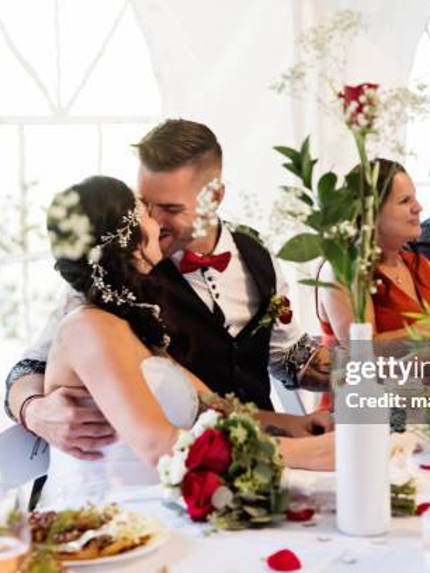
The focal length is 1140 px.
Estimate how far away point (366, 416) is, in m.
1.77
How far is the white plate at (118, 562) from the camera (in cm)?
166.3
